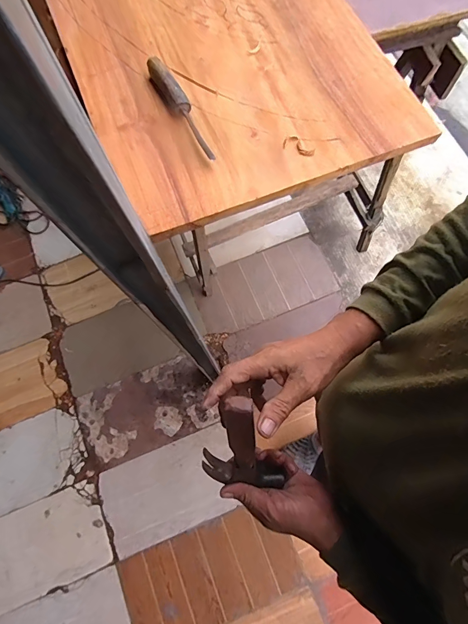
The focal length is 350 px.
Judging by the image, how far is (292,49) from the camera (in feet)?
2.279

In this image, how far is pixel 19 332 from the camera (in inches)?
57.96

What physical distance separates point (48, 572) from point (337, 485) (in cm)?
134.4

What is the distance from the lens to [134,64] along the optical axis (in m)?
0.674

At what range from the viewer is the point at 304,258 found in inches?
61.48

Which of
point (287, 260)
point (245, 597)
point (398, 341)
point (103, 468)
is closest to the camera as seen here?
point (398, 341)

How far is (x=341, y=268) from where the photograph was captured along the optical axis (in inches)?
60.88

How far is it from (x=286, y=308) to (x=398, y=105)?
0.923 m

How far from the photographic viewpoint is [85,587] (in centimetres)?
120.8

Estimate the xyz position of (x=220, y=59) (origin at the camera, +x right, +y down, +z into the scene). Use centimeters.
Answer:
(-2.6, -49.1, 67.4)

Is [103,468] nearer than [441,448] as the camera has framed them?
No

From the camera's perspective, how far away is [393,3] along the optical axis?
78.6 cm

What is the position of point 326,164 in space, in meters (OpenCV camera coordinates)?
(0.163, -0.262, 0.615)

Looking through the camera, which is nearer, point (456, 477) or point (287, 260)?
point (456, 477)

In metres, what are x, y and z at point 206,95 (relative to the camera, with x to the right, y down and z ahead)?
(-0.052, -0.409, 0.654)

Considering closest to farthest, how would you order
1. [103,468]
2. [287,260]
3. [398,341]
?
[398,341] → [103,468] → [287,260]

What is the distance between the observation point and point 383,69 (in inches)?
26.97

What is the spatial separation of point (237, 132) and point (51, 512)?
1418 mm

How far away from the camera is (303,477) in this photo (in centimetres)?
46.5

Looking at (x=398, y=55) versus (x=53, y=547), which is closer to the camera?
(x=398, y=55)

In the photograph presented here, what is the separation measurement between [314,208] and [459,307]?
1.457 metres

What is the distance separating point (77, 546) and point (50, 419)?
1.532 ft

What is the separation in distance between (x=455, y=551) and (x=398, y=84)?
759mm
